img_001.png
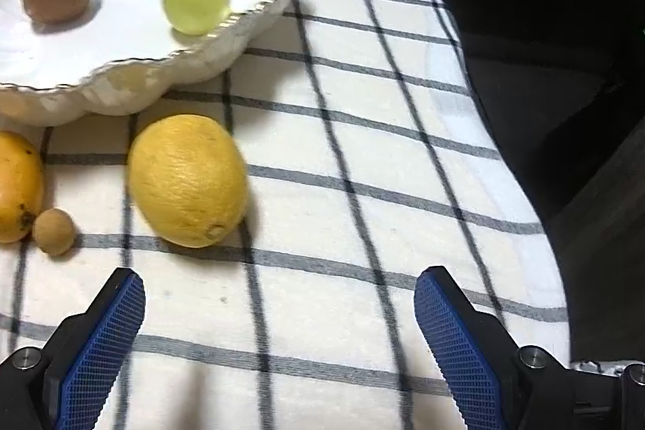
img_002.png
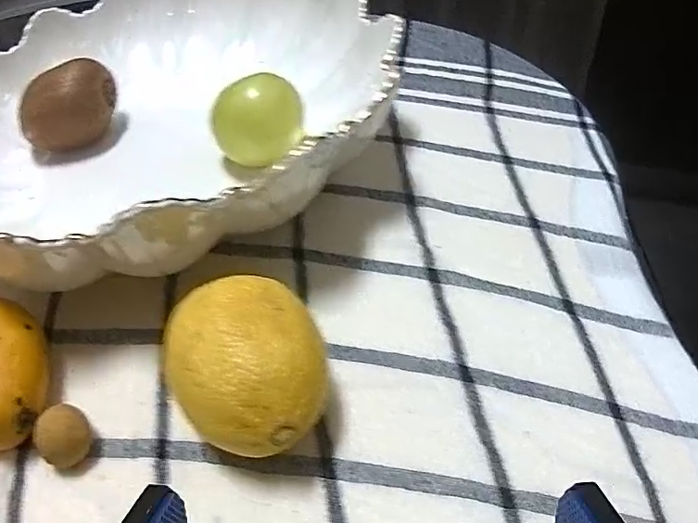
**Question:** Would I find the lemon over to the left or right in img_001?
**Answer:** left

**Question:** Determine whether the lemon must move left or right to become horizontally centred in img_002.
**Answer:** right

